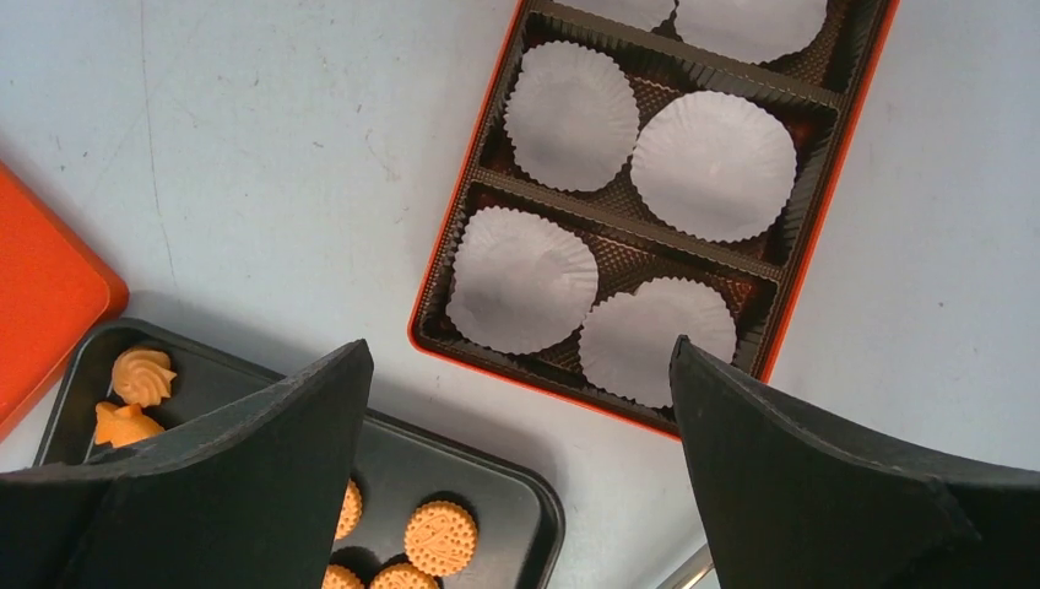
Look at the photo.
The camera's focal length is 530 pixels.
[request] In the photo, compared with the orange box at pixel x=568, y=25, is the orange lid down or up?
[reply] down
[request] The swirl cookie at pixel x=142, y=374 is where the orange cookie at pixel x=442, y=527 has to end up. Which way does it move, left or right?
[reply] left
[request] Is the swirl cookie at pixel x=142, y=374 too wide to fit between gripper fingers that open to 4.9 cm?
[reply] No
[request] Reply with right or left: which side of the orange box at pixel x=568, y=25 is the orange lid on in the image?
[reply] left
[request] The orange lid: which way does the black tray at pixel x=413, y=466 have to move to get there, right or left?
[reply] left
